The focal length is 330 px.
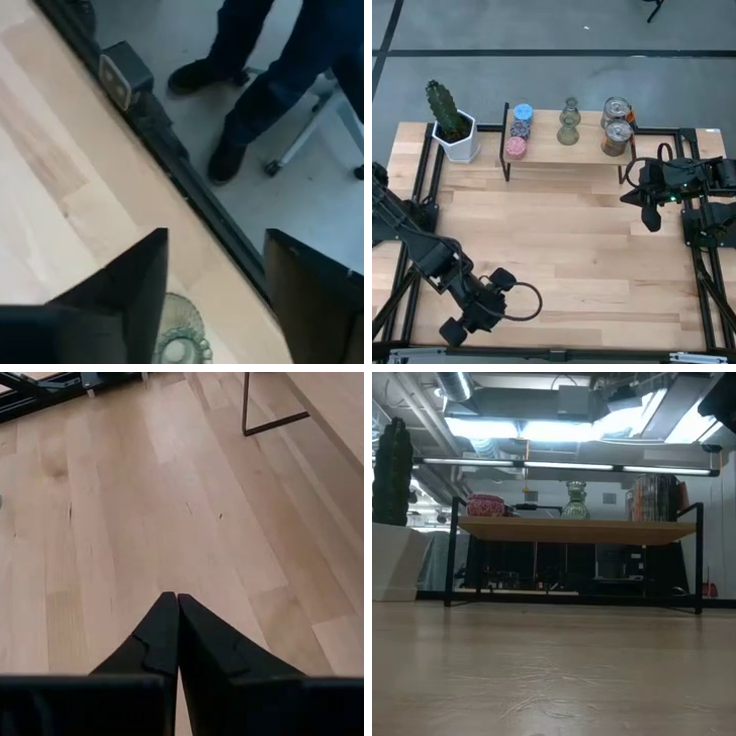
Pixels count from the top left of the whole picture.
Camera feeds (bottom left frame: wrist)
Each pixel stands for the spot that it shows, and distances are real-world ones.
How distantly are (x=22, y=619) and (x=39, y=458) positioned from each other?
11.49 inches

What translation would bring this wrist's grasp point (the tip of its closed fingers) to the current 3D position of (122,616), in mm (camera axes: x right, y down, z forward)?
(-67, 54, 264)

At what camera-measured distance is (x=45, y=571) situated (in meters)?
0.418

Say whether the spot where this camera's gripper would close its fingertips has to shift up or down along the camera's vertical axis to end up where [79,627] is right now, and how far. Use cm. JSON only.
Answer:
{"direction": "down", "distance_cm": 6.8}

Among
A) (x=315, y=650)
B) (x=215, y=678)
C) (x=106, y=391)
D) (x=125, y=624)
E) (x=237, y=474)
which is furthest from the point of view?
(x=106, y=391)

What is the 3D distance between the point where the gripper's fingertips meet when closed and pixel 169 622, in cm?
2.8

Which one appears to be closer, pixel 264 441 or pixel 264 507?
pixel 264 507

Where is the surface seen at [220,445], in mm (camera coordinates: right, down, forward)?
(56, -161, 491)

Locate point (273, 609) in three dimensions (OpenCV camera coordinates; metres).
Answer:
(0.095, 0.058, 0.357)

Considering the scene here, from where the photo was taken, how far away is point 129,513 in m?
0.449

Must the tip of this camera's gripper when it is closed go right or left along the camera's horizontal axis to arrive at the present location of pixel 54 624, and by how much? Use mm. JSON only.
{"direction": "left", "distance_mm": 151}

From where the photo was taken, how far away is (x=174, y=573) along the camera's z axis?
394 millimetres

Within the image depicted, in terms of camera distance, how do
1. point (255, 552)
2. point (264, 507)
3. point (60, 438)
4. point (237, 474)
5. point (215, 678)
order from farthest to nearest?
1. point (60, 438)
2. point (237, 474)
3. point (264, 507)
4. point (255, 552)
5. point (215, 678)

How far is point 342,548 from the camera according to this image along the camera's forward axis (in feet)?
1.255

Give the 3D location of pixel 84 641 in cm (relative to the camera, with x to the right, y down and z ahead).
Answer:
(-11.2, 10.0, 36.3)

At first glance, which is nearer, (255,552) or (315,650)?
(315,650)

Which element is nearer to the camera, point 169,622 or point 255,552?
point 169,622

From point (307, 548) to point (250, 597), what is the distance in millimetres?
90

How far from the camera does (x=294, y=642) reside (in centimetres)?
33.7

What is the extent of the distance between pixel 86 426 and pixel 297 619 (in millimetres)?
461

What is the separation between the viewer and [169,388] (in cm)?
58.1

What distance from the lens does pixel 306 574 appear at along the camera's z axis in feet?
1.222

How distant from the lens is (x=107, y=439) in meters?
0.537

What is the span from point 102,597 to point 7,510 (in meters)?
0.236

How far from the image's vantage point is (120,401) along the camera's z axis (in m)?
0.585

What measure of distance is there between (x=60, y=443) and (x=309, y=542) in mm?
430

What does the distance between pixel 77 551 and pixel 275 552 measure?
0.251 m
